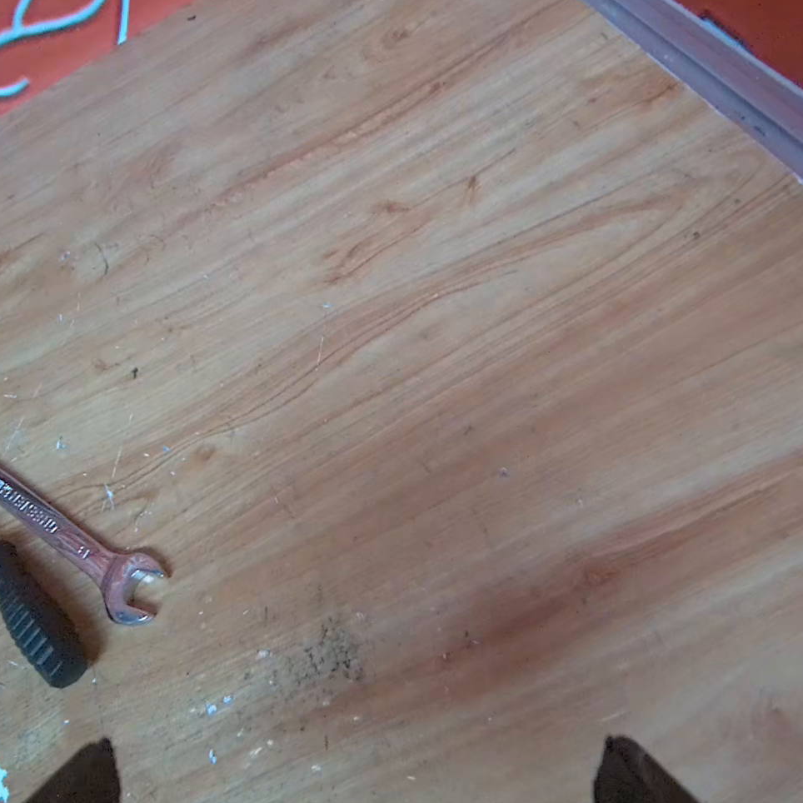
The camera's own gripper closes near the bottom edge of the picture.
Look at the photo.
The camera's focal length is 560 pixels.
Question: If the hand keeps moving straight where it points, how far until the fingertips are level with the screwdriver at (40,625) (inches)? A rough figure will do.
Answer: 4in

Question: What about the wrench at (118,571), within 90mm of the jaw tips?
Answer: no

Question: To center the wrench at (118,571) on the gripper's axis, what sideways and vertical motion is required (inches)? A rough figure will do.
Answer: left: 4in, down: 2in

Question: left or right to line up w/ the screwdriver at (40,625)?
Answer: left

